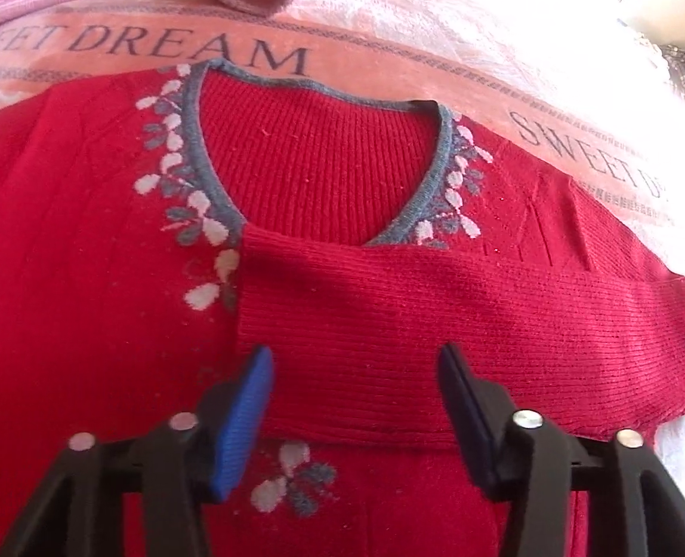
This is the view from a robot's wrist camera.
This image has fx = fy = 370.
Query: Which is farther from the spot the photo was taken from, point column 349, row 312 or point column 286, row 158?
Result: Point column 286, row 158.
Query: Checking: how far is point column 498, row 372 from my camera right now? Give it in centimeters. No need to be exact.
Result: 15 cm.
Query: Tell which is farther away: point column 176, row 61 or point column 416, row 424.
Result: Point column 176, row 61.
Query: Is point column 127, row 416 more distant from the camera than 15 cm?
Result: Nope.
Query: Please determine how far apart point column 349, row 312 and point column 416, row 424 are. Give it in centimeters. No need to be exact.
Result: 5 cm.
Query: How far from the camera would you say point column 455, row 175 is? Give it in centimeters. No need to be exact.
Result: 20 cm.
Query: Calculate the distance from point column 498, row 372 to point column 127, row 416. Give it in centimeters. No need to be exact.
Result: 15 cm.
Query: If you measured straight from point column 286, row 158 to point column 455, row 175 with a ruler, what would you get? Give it in centimeters. No need to be exact.
Result: 10 cm.
